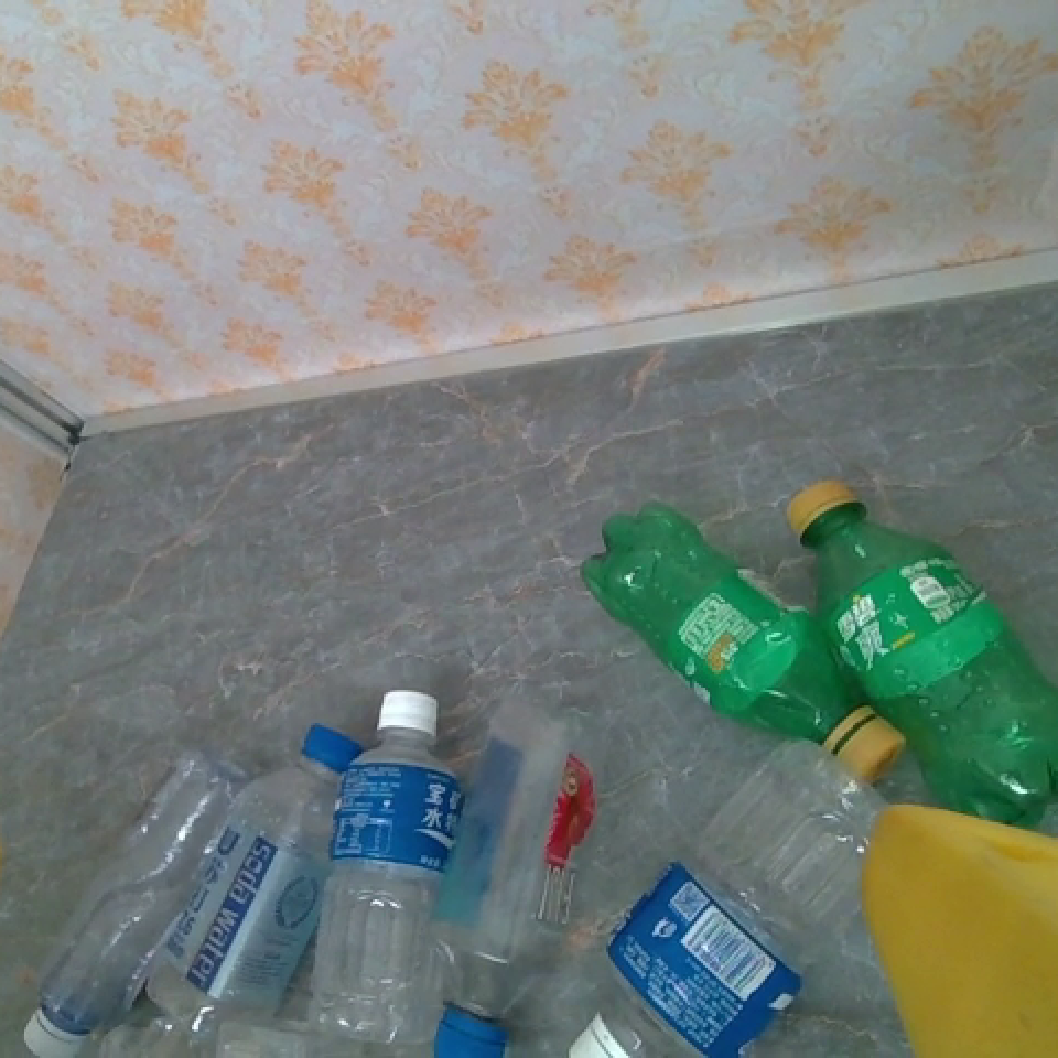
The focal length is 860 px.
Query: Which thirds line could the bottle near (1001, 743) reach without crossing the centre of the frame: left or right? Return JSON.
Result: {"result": "right"}
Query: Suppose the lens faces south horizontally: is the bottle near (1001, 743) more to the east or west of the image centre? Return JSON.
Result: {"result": "west"}
